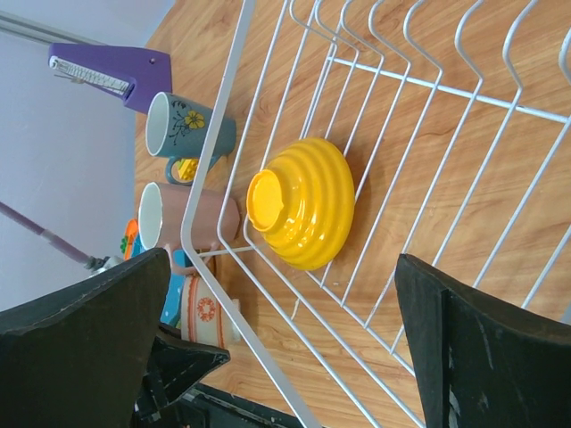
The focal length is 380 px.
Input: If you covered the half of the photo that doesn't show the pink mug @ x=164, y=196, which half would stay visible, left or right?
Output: left
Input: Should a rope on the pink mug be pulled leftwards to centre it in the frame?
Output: no
